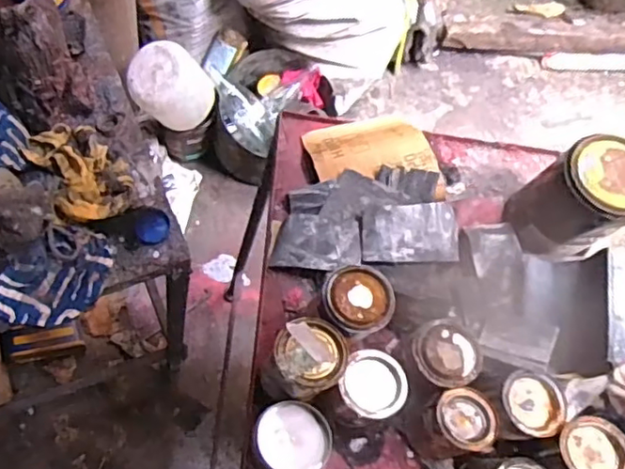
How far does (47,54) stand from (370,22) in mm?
1083

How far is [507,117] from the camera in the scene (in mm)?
1876

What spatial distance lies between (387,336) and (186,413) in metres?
0.745

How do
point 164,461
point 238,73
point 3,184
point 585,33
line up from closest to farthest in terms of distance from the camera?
point 3,184
point 164,461
point 238,73
point 585,33

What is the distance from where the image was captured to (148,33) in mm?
1463

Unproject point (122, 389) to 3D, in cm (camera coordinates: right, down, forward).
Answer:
(-44.7, 36.6, 132.3)

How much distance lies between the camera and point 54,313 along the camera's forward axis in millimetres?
652

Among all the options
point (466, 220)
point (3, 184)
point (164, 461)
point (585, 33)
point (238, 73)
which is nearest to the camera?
point (3, 184)

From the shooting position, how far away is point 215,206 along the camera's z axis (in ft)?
5.132

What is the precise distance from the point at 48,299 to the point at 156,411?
0.749 metres

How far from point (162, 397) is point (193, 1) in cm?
91.4

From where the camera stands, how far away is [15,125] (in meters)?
0.696

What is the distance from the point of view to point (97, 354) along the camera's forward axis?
132.7cm

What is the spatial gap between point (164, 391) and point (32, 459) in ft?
1.121

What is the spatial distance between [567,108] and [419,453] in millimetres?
1452

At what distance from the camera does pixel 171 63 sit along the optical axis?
1.275 m

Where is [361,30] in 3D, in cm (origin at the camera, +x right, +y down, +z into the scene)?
(10.1, -49.3, 157.2)

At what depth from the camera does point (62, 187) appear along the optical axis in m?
0.673

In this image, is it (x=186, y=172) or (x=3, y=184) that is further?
(x=186, y=172)

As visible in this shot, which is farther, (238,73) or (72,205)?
(238,73)

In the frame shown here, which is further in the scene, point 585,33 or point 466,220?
point 585,33

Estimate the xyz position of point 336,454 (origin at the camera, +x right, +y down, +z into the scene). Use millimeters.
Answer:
(25, 252, 683)

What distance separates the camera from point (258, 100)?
4.892ft
